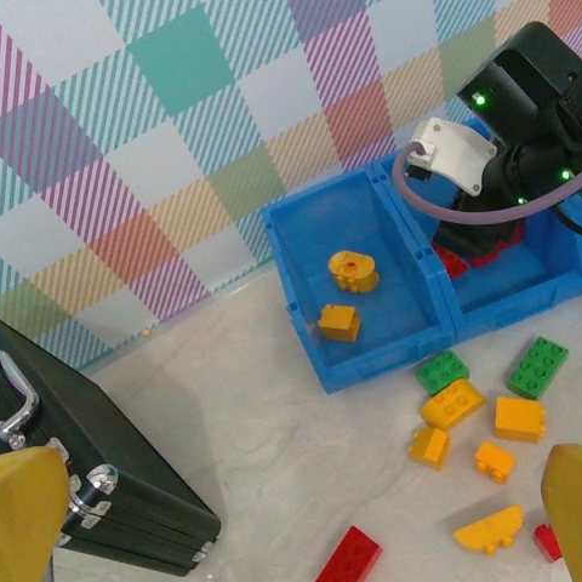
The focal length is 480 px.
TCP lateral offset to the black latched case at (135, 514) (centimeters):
13.2 to the left
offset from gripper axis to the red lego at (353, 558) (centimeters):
4.9 to the right, 33.7 down
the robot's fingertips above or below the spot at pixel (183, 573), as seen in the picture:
above
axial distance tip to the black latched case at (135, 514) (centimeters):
19.3
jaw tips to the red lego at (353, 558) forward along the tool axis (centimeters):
21.5
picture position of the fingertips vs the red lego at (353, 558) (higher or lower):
higher
